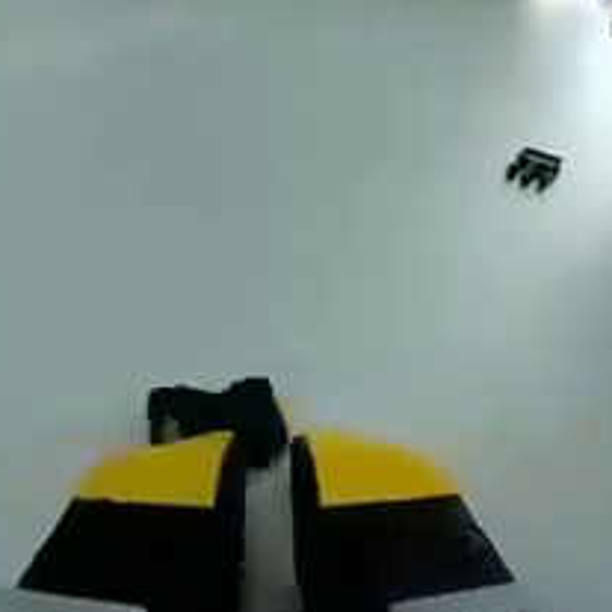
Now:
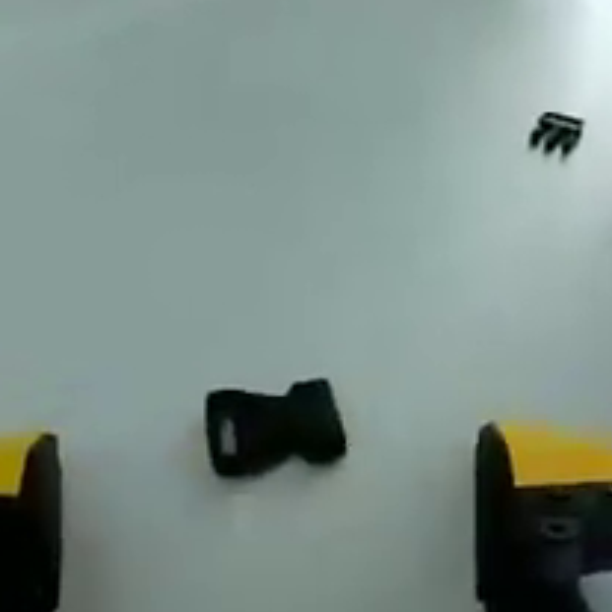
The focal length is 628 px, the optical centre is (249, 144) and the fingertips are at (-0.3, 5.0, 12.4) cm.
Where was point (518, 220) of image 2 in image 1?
[491, 251]
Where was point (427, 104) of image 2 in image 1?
[407, 136]
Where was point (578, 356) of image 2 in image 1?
[535, 386]
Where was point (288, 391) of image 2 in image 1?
[227, 389]
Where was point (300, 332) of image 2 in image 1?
[256, 338]
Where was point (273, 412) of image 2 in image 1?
[212, 409]
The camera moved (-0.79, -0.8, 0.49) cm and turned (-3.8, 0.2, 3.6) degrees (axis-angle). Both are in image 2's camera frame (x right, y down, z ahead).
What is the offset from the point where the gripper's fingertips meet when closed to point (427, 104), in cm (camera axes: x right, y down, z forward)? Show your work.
In image 1: (407, 136)
Lens distortion: too large to triangulate
Depth ≈ 29.4 cm
Right of the camera ≈ 8.6 cm
Down from the camera ≈ -1.9 cm
Offset = (right, down, depth) - fingertips = (8.6, -1.9, 29.4) - (-0.3, 5.0, 12.4) = (8.9, -6.9, 17.0) cm
Would closing now pinch that exact spot? no
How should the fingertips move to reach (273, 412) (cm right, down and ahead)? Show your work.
In image 1: (212, 409)
Lens distortion: large, but it has little effect on this depth
Without the rotation = (212, 409) rotated by (3.8, -0.2, -3.6) degrees = (226, 363)
Disparity in y = 363 - 412 = -49 px
Pixels from centre = 363 - 144 = 219 px
Depth = (focal length · move down - pixels from centre · move ahead) / disparity = (628 · (-0.8) - 219 · 0.49) / (-49) = (-502.4 - 107.31) / (-49) = -609.71 / (-49) = 12.4 cm
Right of the camera ≈ 0.5 cm
Down from the camera ≈ 5.6 cm
Offset = (right, down, depth) - fingertips = (0.5, 5.6, 12.4) - (-0.3, 5.0, 12.4) = (0.8, 0.6, 0.0) cm
Would closing now pinch that exact spot? yes
